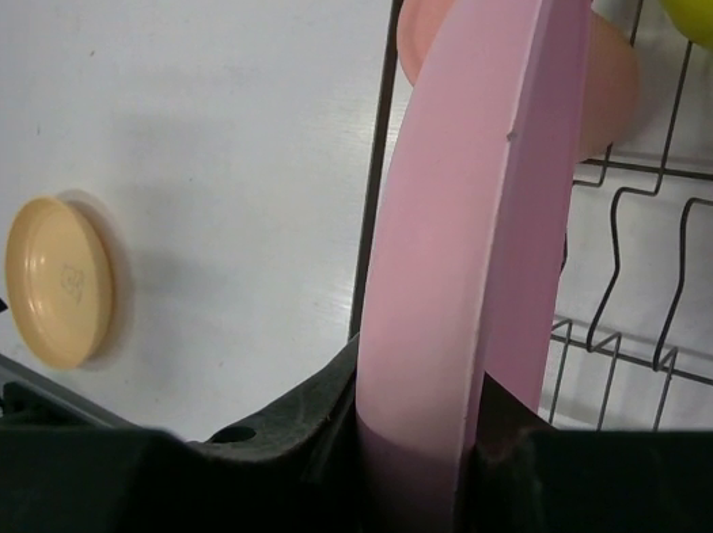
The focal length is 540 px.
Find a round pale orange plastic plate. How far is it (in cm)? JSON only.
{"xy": [59, 271], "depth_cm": 62.8}
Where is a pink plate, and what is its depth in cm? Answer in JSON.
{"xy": [469, 236], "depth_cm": 7.5}
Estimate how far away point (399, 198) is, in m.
0.082
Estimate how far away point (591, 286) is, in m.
0.339
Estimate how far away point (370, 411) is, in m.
0.082
